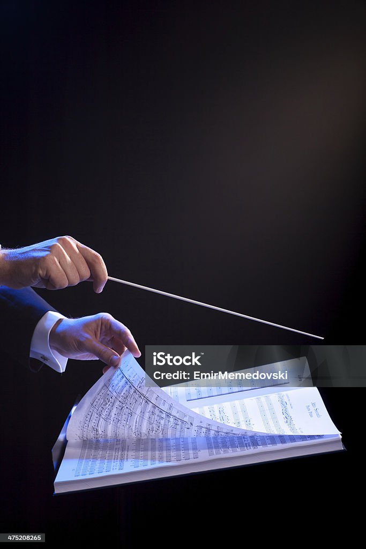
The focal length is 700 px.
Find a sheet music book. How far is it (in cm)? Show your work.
Position in the image: (184, 432)
Edge pixels: (67, 438), (330, 421)
Span in the image = √((330 - 67)² + (438 - 421)²) = 264 px
True span ≈ 32.6 cm
Distance from the camera = focal length · true span / span in the image = 700 · 32.6 / 264 = 86.4 cm
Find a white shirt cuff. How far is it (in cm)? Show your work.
Position in the image: (44, 343)
Edge pixels: (43, 315), (53, 369)
Span in the image = √((53 - 43)² + (369 - 315)²) = 55 px
True span ≈ 8.0 cm
Distance from the camera = focal length · true span / span in the image = 700 · 8.0 / 55 = 101.8 cm
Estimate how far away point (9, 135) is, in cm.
133.6
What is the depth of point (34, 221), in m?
1.351
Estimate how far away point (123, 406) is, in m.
0.870
